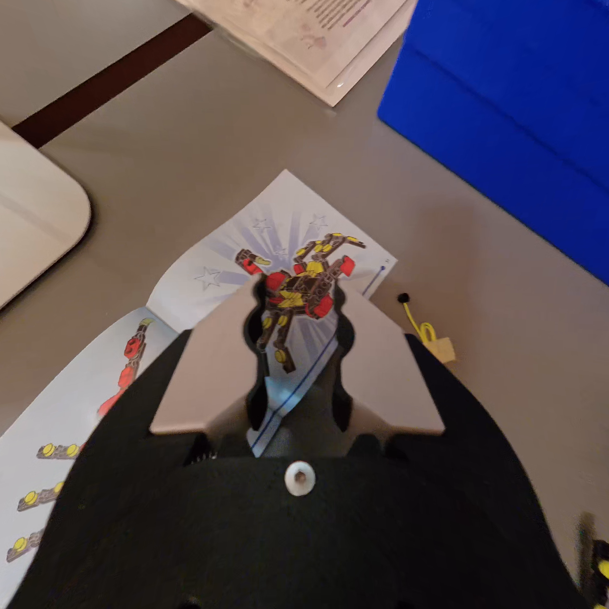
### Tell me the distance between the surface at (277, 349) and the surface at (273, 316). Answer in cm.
2.0 cm.

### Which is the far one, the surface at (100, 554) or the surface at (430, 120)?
The surface at (430, 120).

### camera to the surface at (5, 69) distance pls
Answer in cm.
16.2 cm.

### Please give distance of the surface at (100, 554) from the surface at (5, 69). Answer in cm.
27.5 cm.

